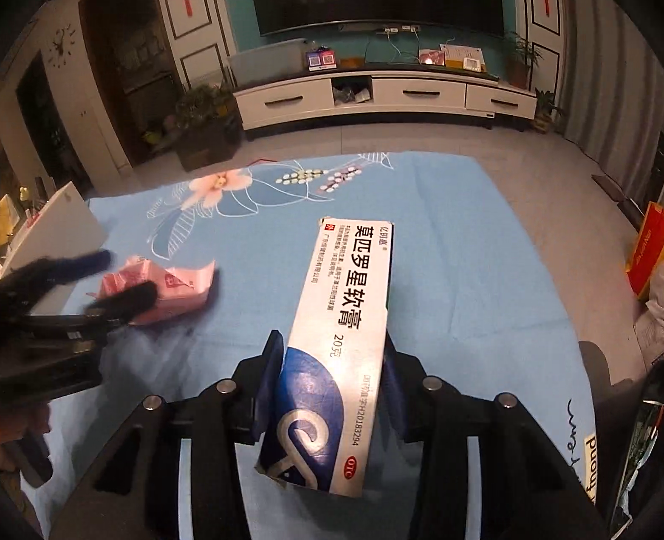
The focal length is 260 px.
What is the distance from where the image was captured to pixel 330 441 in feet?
0.26

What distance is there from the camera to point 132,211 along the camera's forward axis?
0.33 metres

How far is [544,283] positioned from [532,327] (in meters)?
0.05

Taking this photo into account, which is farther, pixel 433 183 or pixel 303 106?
pixel 303 106

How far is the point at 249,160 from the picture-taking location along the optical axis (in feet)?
4.39

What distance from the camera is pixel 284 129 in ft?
4.99

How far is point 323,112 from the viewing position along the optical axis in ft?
4.53

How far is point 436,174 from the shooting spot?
0.888 ft

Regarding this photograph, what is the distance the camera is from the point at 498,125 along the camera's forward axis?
4.620 feet

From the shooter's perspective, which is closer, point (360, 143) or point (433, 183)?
point (433, 183)

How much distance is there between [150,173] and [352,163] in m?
2.15

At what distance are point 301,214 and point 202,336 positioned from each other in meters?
0.14

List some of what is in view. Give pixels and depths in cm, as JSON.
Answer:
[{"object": "potted plant", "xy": [202, 120], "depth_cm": 143.4}, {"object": "TV cabinet", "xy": [377, 95], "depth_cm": 129.1}]

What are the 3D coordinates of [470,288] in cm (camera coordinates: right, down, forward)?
(10.2, 1.3, 17.4)

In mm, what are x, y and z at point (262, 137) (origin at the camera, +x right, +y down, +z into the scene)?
(-461, -880, 1547)

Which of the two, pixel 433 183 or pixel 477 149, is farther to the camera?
pixel 477 149

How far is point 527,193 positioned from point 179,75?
2348mm

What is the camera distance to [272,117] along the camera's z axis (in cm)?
140.4
